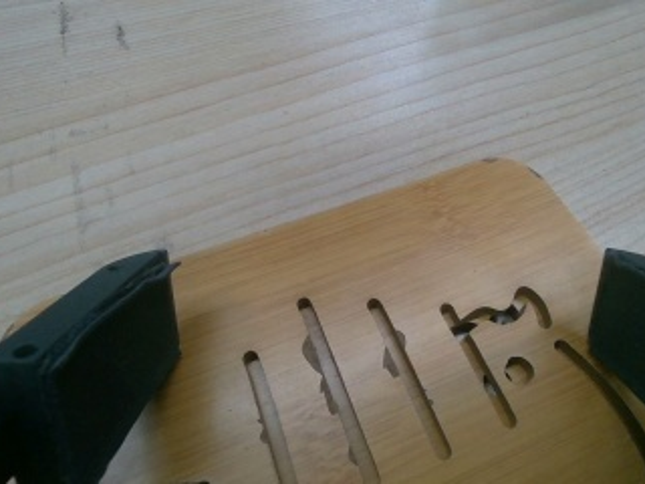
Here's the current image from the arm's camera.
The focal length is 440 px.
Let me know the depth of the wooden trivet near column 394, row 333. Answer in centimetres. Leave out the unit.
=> 10.2
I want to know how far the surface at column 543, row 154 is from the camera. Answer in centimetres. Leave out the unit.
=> 13.5
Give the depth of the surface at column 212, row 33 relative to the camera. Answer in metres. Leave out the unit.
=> 0.169
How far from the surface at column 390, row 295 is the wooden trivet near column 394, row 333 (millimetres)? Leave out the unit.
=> 9
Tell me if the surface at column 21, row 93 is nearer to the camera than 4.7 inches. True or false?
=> false
